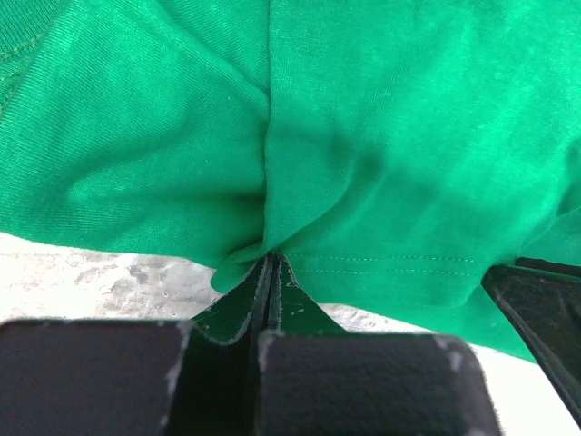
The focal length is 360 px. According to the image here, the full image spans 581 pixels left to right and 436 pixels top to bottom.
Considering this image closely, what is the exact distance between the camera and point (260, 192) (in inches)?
5.34

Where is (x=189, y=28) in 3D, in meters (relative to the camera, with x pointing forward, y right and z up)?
(0.110, -0.031, 0.060)

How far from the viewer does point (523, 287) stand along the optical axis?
15.6cm

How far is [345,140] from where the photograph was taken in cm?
13.5

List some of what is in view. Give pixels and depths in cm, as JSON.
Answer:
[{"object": "green hem", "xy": [381, 263], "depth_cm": 16.9}]

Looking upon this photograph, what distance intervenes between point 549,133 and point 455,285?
3.18 inches

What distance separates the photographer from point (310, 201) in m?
0.139

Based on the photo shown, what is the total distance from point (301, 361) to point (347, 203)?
0.119 metres

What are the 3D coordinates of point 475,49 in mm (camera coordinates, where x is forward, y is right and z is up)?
(133, 70, 64)

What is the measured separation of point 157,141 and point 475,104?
0.123 meters

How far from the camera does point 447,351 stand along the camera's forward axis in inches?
1.27

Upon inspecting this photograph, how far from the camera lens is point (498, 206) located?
0.165 m

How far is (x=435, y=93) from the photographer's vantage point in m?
0.138

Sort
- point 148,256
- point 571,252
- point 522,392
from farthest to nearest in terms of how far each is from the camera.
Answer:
point 522,392, point 571,252, point 148,256

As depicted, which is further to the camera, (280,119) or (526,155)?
(526,155)

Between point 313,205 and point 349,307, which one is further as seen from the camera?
point 349,307

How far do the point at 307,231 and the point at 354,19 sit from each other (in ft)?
0.261

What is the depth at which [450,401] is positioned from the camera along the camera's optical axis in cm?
2.9
